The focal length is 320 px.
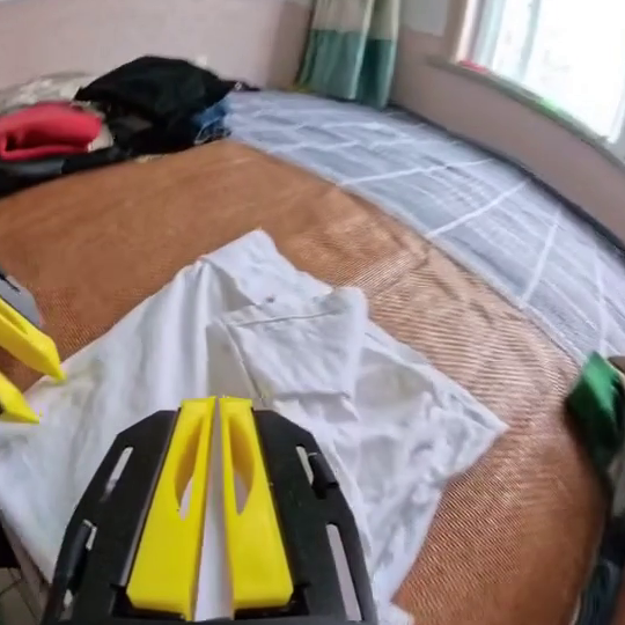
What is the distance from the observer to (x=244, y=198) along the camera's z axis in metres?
0.528

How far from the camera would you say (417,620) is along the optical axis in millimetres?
163

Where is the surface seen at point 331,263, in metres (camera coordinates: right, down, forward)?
(0.026, -0.065, 0.442)

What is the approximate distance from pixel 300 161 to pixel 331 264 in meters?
0.392

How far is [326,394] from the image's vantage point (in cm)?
25.0

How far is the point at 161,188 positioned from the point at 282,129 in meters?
0.570

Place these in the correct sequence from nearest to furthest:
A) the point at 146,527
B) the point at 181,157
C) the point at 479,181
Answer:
the point at 146,527 → the point at 181,157 → the point at 479,181

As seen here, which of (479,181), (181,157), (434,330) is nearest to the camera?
(434,330)

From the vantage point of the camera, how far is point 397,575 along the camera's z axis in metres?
0.177

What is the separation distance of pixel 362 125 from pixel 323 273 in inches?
42.50

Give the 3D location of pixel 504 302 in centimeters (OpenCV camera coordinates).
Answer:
(31.2, -3.3, 50.6)

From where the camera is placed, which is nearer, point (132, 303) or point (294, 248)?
point (132, 303)

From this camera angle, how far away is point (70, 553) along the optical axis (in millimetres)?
42

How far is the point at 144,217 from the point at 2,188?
1.102 ft

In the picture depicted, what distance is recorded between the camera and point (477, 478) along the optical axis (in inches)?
10.49

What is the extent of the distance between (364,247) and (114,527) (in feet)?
1.580

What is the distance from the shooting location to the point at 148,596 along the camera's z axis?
4.0cm

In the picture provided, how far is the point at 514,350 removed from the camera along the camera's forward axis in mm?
425

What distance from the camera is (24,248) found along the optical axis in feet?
1.118

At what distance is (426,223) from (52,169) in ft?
2.333

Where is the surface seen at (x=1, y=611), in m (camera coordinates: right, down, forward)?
(-0.670, 0.627, 0.267)

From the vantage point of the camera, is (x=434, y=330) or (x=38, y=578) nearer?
(x=38, y=578)

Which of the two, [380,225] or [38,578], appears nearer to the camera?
[38,578]
